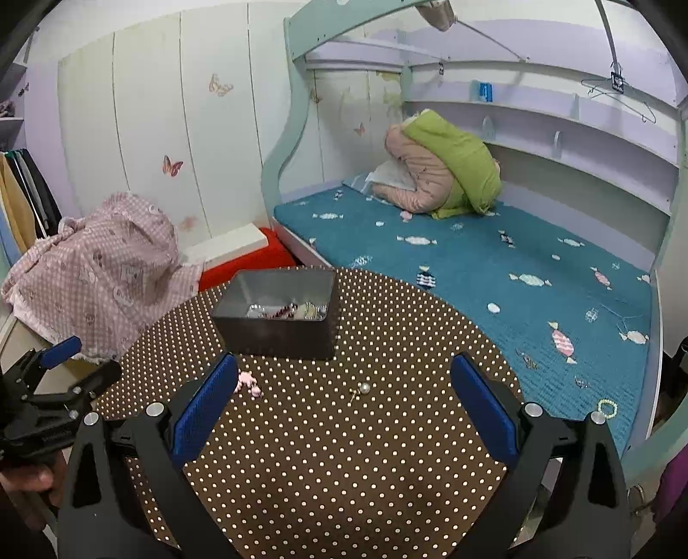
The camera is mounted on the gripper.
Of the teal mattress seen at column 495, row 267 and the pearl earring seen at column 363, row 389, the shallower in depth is the pearl earring.
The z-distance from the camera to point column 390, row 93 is 1.573 meters.
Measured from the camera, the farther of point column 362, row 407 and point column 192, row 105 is point column 192, row 105.
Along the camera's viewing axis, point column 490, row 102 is 1.071 meters out.
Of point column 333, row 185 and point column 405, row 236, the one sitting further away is point column 333, row 185.
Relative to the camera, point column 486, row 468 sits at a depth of 0.169 meters.
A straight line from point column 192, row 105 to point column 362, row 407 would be 1.548 meters long.
